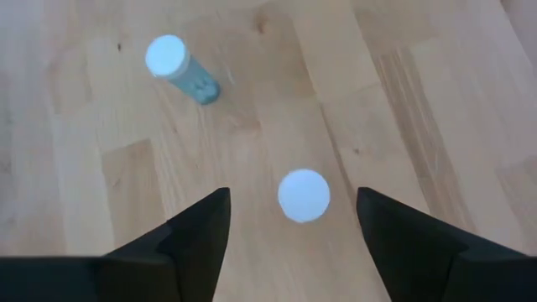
Is the closest approach of the TCP's axis to the white cap near (x=304, y=195) within 0.028 m? Yes or no?
Yes
In the approach direction, what's the distance between the fingertips and the white cap near (x=304, y=195)? In meters, please.
~0.023 m
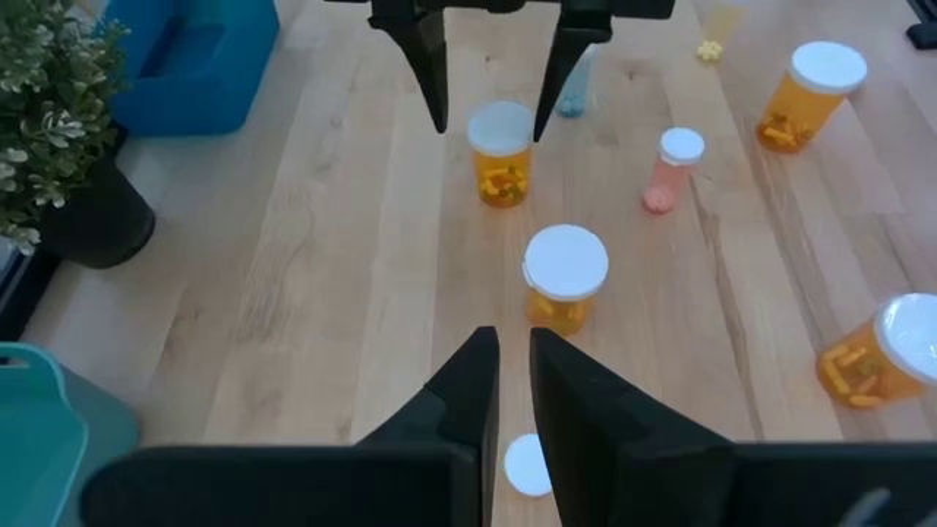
In the approach direction, what's the distance between the fingertips and the amber bottle near (x=564, y=278)? In meters, please.
~0.137 m
